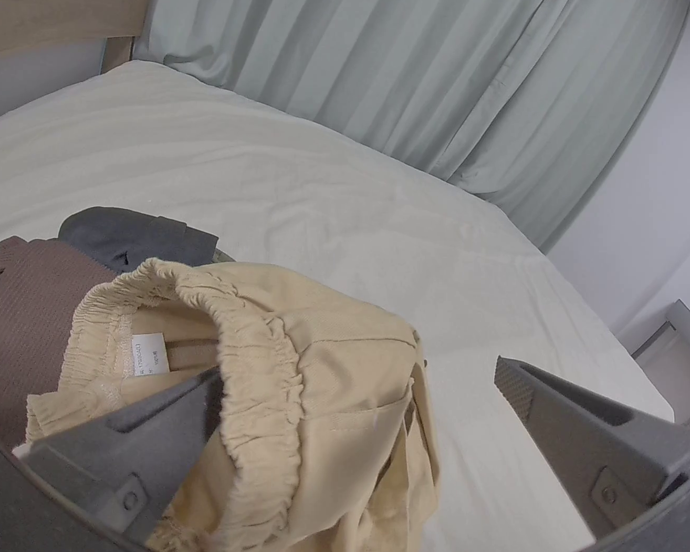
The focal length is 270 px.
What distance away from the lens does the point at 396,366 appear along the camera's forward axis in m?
0.12

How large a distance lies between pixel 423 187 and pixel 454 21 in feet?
2.33

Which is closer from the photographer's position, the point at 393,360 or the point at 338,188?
the point at 393,360

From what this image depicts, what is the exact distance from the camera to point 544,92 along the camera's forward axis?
96.8cm

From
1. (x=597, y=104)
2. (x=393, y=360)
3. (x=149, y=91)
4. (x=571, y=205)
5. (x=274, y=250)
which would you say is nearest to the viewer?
(x=393, y=360)

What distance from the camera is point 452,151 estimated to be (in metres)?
1.18

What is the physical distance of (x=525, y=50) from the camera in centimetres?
79.4

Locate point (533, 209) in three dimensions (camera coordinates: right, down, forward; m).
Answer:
(1.289, -0.414, 1.568)

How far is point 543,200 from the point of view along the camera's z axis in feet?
4.99

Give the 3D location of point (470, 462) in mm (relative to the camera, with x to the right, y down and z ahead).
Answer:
(130, 208, 253)

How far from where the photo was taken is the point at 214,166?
41.8 centimetres

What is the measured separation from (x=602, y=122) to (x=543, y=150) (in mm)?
542

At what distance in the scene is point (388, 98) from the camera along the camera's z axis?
3.211 ft

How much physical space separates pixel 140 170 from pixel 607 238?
244.0cm

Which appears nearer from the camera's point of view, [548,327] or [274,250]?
[274,250]

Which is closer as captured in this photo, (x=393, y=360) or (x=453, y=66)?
(x=393, y=360)

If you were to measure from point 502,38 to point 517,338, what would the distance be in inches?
49.67

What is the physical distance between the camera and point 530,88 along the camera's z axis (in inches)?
37.58

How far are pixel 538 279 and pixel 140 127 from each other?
46.17 inches

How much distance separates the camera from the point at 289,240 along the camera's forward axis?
1.251 ft

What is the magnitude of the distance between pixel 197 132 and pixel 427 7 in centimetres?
96.6

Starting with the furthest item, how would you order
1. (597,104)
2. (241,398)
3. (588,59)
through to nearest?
(597,104) > (588,59) > (241,398)

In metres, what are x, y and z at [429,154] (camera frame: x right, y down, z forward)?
(0.417, -0.593, 1.217)
